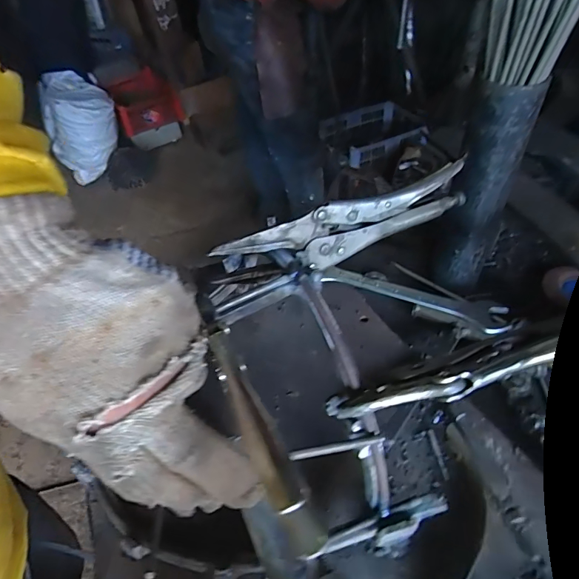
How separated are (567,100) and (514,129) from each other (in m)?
1.549

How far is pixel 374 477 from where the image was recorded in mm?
251

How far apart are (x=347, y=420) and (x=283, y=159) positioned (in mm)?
1220

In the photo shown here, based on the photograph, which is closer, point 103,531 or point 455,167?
point 103,531

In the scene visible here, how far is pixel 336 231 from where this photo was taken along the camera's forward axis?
12.29 inches

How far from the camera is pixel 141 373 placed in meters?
0.182

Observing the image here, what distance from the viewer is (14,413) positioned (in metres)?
0.177

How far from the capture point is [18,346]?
6.62 inches

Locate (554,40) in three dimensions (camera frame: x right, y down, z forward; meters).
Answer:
(0.182, -0.171, 0.290)

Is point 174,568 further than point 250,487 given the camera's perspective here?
Yes

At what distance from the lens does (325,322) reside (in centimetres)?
25.3

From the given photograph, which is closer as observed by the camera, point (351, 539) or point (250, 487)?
point (250, 487)

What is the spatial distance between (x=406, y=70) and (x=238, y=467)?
2267mm

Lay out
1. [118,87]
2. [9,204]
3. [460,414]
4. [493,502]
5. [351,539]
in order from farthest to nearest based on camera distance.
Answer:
[118,87]
[460,414]
[493,502]
[351,539]
[9,204]

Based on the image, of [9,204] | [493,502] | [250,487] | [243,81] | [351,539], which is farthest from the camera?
[243,81]

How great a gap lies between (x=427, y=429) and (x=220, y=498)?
176mm

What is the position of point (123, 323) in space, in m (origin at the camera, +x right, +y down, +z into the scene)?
(-0.071, 0.015, 0.181)

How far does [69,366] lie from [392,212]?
24.3 cm

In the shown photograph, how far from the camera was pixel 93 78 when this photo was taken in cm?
225.4

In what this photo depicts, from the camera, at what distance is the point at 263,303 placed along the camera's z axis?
0.273 m

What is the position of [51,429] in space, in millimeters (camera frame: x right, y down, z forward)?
(-100, 59, 177)

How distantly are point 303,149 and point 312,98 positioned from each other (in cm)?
60.4

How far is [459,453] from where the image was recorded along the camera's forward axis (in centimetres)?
31.1
